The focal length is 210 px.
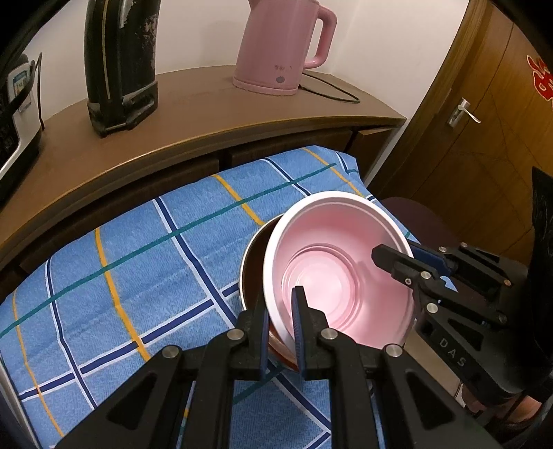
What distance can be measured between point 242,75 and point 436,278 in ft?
1.444

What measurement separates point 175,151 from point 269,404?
0.876ft

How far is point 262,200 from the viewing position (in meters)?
0.242

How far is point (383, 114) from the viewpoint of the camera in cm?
49.7

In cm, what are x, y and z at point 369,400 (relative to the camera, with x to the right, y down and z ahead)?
(2.7, 4.7, 4.4)

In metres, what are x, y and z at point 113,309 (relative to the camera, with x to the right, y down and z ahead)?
(-0.142, 0.061, 0.134)

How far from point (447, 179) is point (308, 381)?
38.81 inches

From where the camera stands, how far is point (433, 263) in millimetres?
127

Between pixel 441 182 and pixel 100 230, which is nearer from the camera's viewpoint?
pixel 100 230

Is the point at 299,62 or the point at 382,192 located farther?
the point at 382,192

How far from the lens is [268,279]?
0.105 m

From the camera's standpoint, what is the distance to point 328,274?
0.171 metres

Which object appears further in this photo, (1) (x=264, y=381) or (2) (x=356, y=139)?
(2) (x=356, y=139)

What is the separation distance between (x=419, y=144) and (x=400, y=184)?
23.2 cm

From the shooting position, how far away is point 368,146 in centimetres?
54.8

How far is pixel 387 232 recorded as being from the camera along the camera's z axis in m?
0.148

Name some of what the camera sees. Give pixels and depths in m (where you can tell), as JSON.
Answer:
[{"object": "brown bowl", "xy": [250, 266], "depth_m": 0.141}, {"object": "blue checked cloth", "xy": [138, 276], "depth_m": 0.158}, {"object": "pink bowl", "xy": [331, 276], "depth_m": 0.171}, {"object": "wooden door", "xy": [484, 138]}]

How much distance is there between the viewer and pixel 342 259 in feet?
0.571
